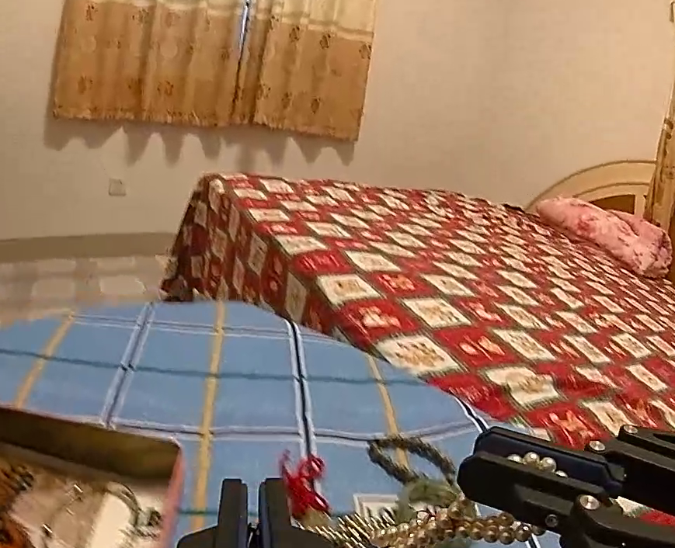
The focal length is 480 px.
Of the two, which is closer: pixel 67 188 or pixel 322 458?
pixel 322 458

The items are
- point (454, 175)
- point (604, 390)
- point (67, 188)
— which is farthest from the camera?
point (454, 175)

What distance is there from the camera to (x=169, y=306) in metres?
0.506

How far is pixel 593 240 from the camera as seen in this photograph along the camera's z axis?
71.53 inches

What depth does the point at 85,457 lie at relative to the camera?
0.270 metres

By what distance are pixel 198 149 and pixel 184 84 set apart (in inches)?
13.57

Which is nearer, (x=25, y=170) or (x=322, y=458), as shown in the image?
(x=322, y=458)

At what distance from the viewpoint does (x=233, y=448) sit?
33.2cm

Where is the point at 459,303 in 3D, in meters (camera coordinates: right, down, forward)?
(0.192, 0.041, 0.735)

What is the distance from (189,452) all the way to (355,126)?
2.326 meters

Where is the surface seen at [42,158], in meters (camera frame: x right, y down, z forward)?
(-1.287, -0.589, 1.834)

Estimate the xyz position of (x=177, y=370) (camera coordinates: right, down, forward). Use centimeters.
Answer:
(-14.2, 8.5, 40.3)

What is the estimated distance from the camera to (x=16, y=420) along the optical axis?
0.254 meters

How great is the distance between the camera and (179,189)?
2.233 meters

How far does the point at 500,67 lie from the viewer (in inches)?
105.94

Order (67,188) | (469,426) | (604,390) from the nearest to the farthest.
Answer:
(469,426) → (604,390) → (67,188)

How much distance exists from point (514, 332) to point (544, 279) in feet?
1.561

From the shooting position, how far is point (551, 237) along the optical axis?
179.9 centimetres

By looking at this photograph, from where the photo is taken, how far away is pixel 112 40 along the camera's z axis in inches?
68.73

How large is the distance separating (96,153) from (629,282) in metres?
2.234

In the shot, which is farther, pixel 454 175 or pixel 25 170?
pixel 454 175

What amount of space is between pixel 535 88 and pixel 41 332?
2.782 metres

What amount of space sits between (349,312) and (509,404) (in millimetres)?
258
